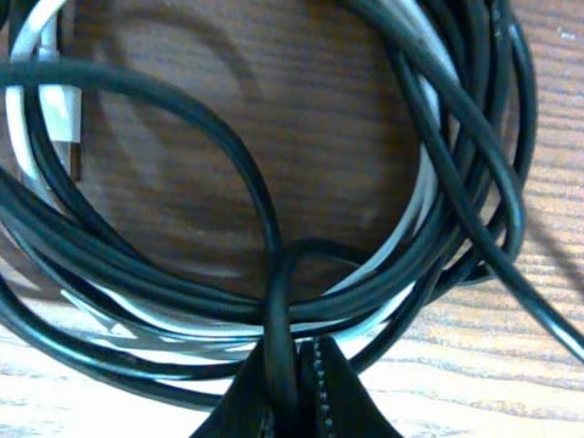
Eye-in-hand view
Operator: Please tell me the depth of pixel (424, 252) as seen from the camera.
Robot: About 0.102 metres from the camera.
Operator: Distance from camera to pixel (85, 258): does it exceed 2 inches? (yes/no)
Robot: Yes.
